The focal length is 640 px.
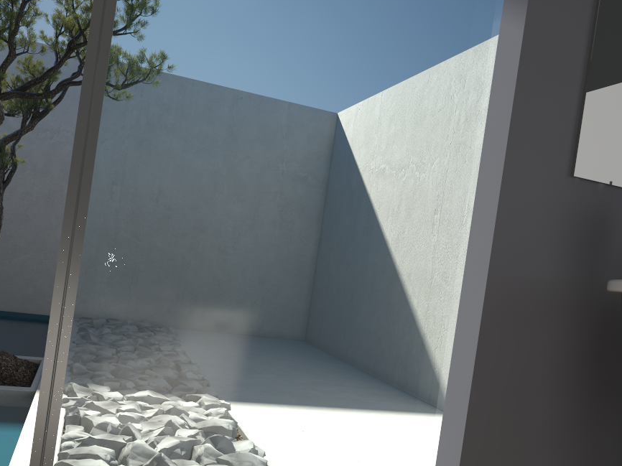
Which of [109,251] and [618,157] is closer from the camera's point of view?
[109,251]

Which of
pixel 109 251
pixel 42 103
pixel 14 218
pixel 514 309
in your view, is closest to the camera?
pixel 109 251

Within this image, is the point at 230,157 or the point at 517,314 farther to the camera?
the point at 517,314

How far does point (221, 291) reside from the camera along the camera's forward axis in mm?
1352

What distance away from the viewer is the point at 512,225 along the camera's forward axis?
1.45m

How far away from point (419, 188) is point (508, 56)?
37cm

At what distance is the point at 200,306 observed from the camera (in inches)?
52.7

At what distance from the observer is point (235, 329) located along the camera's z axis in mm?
1361

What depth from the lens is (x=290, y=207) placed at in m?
1.40

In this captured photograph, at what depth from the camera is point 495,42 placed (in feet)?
5.14

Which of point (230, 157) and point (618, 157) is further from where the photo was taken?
point (618, 157)

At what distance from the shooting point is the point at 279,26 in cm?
139

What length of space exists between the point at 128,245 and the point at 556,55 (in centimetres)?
105

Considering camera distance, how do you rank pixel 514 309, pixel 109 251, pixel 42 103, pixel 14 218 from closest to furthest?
pixel 109 251, pixel 514 309, pixel 42 103, pixel 14 218

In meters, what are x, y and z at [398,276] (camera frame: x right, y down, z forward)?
(0.21, 0.10, 1.49)

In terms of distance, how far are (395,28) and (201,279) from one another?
2.36 ft

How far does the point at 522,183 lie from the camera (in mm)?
1457

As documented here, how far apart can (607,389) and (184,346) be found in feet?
3.40

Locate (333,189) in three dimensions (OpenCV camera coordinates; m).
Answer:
(0.05, -0.10, 1.43)

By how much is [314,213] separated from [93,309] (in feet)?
1.66

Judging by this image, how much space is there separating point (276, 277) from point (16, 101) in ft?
11.1

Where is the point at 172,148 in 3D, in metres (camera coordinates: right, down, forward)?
(-0.28, -0.17, 1.32)

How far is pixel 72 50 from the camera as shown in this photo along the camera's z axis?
3321 millimetres
